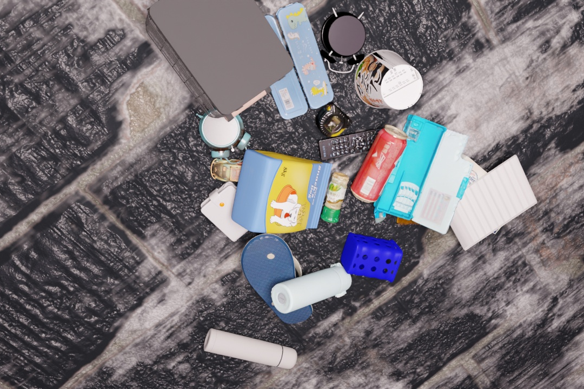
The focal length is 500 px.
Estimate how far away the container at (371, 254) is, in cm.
116.1
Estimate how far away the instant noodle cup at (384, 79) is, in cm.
100.8
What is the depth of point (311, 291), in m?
1.081
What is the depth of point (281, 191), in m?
0.993
